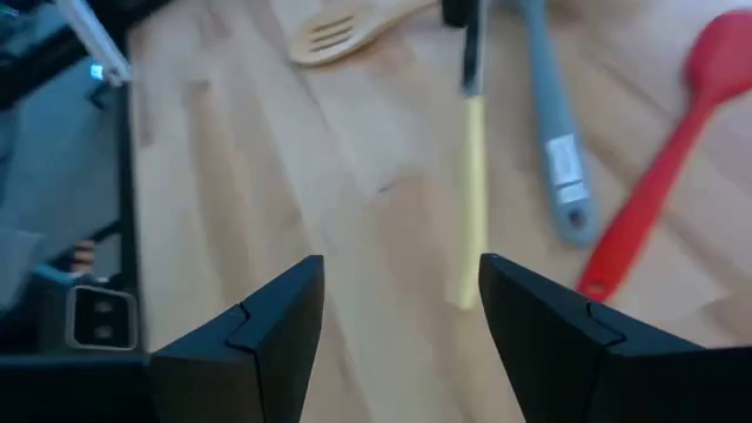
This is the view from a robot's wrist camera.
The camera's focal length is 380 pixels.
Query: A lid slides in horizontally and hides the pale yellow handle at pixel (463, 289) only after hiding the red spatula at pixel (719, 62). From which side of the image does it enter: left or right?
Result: right
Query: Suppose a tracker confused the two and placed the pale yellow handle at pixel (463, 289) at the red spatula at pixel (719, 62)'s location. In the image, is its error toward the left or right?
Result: right
